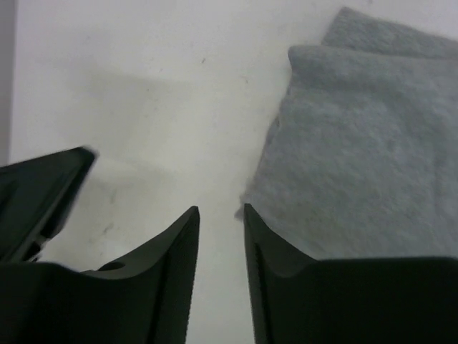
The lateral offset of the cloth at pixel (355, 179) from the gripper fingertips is 10.0 cm right.
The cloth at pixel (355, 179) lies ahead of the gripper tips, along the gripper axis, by 5.2 cm.
